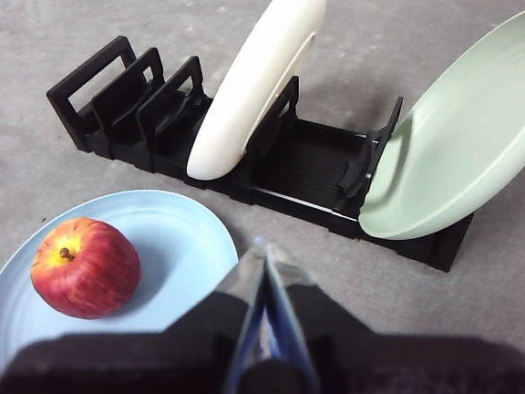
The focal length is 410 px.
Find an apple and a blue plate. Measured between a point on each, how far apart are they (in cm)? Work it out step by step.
Apple: at (86, 273), depth ≈ 28.1 cm
Blue plate: at (184, 247), depth ≈ 35.8 cm
Gap in the image plane ≈ 5.1 cm
Depth gap = 35.8 - 28.1 = 7.7 cm
Straight-line distance = √(gap in the image plane² + depth gap²) = √(5.1² + 7.7²) = 9.2 cm
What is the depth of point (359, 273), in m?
0.334
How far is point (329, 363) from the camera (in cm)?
6.0
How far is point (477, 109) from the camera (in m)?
0.323
